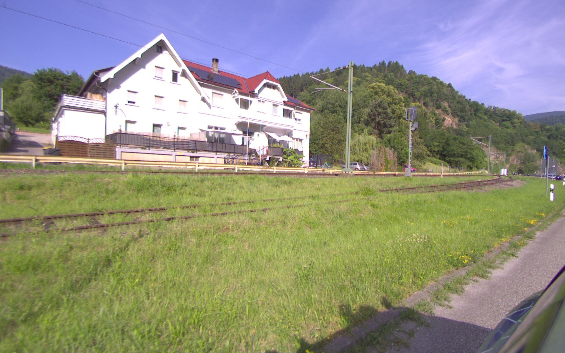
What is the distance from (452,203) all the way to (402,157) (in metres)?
42.2

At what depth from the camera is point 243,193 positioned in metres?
11.4

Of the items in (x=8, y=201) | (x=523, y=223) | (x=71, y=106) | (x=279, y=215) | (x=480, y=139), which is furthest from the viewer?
(x=480, y=139)

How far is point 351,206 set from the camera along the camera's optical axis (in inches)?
332

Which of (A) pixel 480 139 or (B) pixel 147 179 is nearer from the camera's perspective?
(B) pixel 147 179

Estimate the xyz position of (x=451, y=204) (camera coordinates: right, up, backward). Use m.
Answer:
(6.92, -1.19, -11.71)

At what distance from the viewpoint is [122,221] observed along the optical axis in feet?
17.8

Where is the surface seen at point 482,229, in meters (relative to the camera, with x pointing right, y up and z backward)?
(4.73, -1.26, -6.79)

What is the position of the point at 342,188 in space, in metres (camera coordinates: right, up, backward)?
(2.84, -0.64, -12.96)

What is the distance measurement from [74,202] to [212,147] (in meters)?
20.5

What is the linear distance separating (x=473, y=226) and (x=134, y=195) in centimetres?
953

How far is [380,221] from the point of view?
7.83 m

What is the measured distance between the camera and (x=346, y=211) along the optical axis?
25.9ft

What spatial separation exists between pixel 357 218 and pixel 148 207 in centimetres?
556

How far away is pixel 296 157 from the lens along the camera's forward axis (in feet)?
115

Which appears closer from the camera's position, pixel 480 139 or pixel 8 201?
pixel 8 201

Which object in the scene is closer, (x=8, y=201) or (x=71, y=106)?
(x=8, y=201)

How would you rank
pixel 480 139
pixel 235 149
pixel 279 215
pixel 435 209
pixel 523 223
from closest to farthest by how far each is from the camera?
pixel 279 215 < pixel 523 223 < pixel 435 209 < pixel 235 149 < pixel 480 139

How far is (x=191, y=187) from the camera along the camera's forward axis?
35.2ft

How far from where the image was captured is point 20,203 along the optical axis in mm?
7511

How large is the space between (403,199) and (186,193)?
7666 mm

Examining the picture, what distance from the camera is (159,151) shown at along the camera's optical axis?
81.4 ft

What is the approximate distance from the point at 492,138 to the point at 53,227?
6745cm
